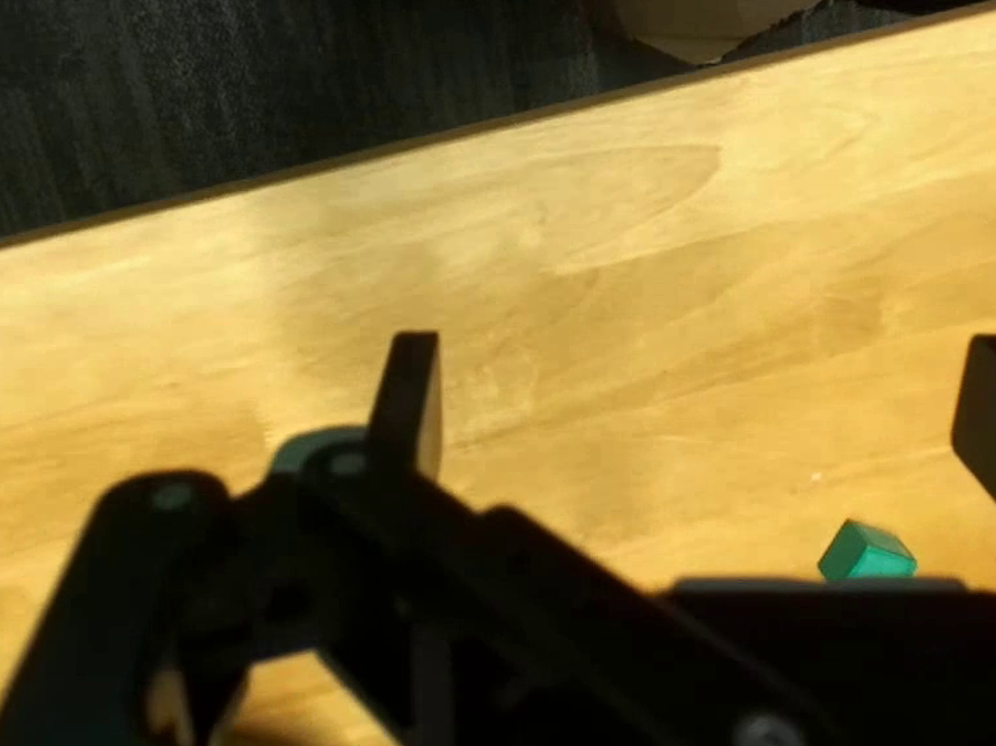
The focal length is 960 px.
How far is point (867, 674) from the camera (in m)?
0.085
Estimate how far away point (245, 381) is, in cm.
43.0
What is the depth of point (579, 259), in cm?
43.5
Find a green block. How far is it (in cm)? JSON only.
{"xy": [868, 554], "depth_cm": 50.9}
